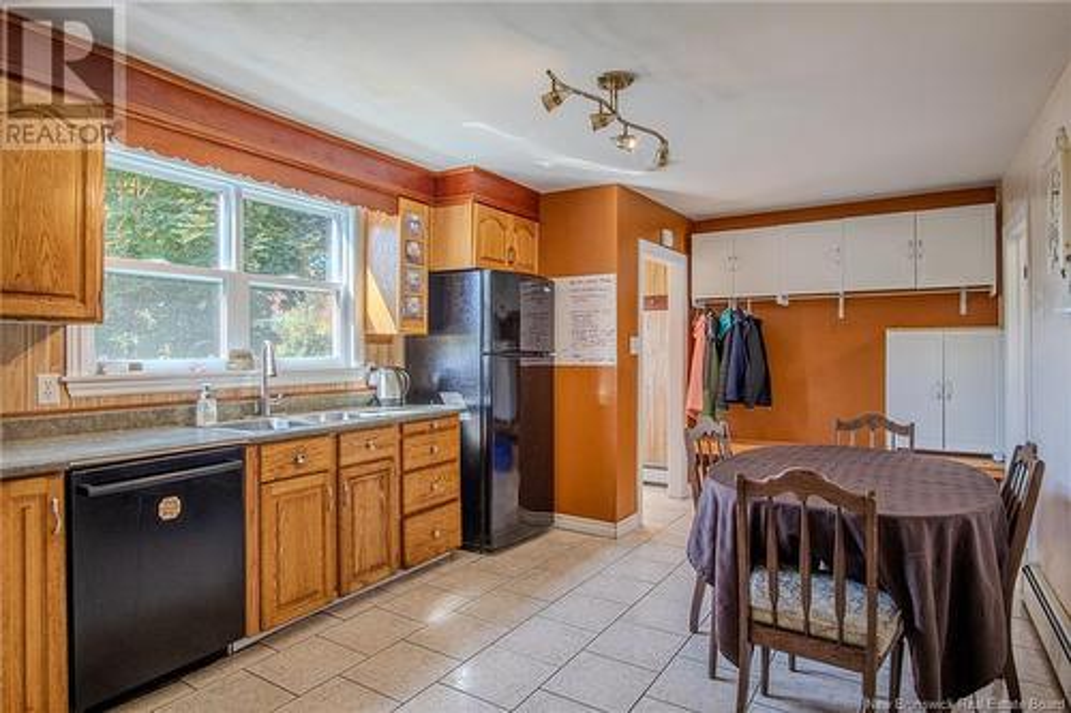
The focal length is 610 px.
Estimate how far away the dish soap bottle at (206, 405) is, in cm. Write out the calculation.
Edges: (206, 383), (206, 426)
True size ≈ 19.6 cm
Size in pixels = 426 − 383 = 43 px
Distance = focal length × true size ÷ size in pixels = 610 × 19.6 ÷ 43 = 278.0 cm
